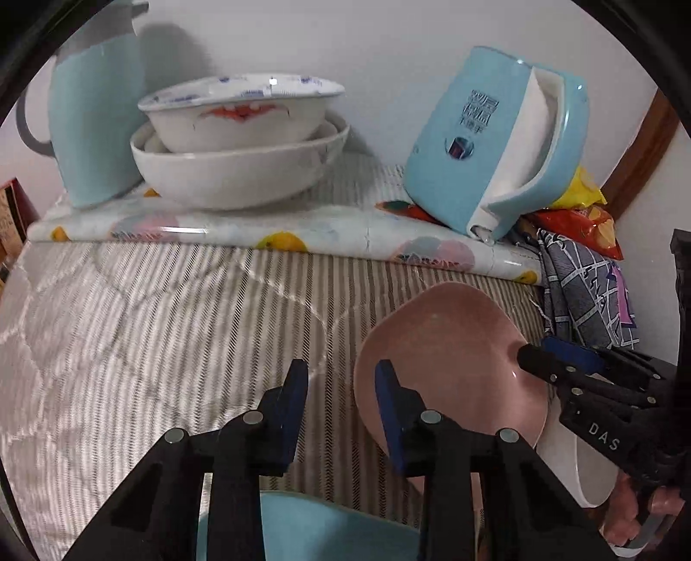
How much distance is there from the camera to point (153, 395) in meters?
0.13

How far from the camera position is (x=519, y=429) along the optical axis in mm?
150

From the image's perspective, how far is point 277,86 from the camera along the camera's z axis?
0.708 ft

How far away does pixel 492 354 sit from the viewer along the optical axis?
183 mm

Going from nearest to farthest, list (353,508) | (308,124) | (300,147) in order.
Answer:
1. (353,508)
2. (300,147)
3. (308,124)

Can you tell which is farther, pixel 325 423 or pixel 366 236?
pixel 366 236

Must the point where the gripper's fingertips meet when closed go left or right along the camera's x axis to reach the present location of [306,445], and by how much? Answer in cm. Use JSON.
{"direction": "left", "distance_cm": 2.0}

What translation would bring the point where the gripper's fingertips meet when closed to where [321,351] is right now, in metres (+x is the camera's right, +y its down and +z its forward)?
(-0.012, -0.001, 0.040)

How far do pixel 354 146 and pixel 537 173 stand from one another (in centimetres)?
24.6

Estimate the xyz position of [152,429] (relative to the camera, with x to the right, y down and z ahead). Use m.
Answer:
(-0.116, 0.080, 0.118)

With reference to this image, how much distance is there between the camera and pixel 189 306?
16.4cm

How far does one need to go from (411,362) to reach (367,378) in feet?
0.14

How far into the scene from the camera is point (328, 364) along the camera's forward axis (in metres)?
0.17

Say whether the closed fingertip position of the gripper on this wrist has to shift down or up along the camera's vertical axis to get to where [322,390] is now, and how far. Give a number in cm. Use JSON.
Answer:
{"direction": "down", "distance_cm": 2.1}

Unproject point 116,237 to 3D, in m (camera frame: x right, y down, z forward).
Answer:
(-0.194, -0.054, 0.163)

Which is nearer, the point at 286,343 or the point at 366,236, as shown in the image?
the point at 286,343

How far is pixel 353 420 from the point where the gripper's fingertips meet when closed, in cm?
4.5

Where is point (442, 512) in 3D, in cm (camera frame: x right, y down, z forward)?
(2.3, 4.8, 4.2)

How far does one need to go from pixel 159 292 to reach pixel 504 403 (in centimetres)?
27.4

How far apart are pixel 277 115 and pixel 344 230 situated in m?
0.10

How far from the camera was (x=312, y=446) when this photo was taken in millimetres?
137

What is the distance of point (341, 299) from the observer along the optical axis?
19.3 cm

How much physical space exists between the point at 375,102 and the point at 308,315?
0.28m

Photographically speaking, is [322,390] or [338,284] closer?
[322,390]

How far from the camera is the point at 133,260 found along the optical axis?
0.556ft

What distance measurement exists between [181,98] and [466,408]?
1.226 feet

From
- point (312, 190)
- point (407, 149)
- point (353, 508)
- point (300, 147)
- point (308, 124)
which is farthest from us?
point (407, 149)
